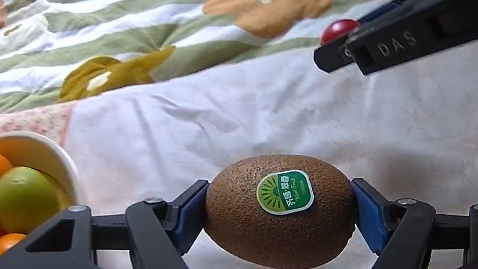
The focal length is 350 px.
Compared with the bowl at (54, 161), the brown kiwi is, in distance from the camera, closer.
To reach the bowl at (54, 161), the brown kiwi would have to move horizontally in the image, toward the left.
